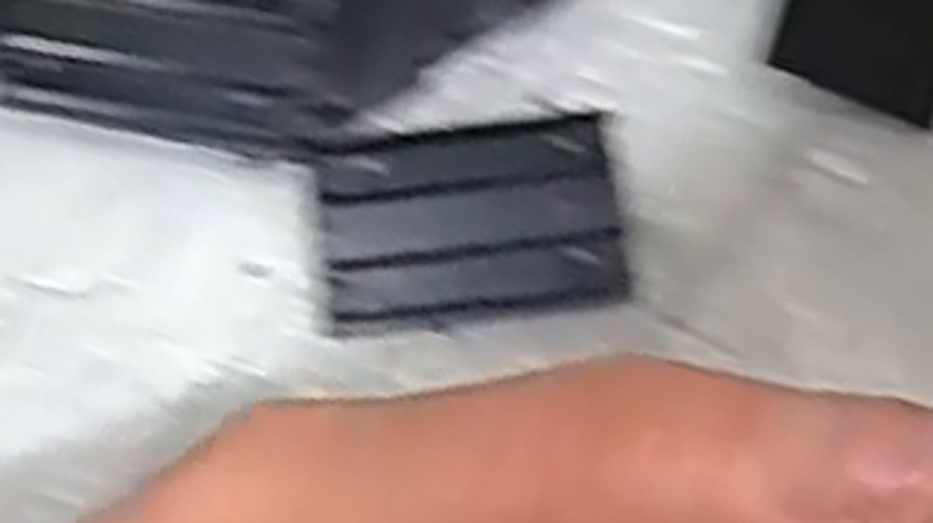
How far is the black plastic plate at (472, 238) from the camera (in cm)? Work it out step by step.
Edges: (317, 245), (623, 210)
True size: about 5.4 cm
Size in pixels = sqrt((623 - 317)^2 + (245 - 210)^2) = 308 px
Focal length: about 1910 px
Depth = focal length * true size / size in pixels = 1910 * 5.4 / 308 = 33.5 cm
